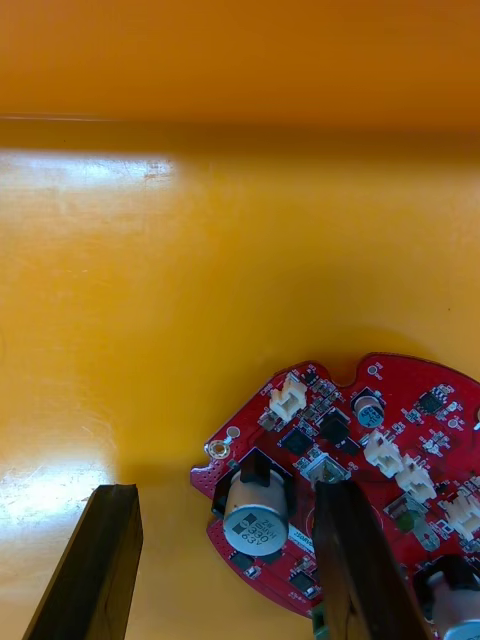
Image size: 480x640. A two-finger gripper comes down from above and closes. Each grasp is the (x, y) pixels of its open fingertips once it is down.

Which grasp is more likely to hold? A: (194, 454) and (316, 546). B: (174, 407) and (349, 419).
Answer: A

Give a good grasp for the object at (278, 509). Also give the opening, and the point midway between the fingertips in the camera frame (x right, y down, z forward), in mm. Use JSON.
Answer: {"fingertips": [[178, 496], [340, 506]], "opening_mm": 44, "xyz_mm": [7, 51, 105]}

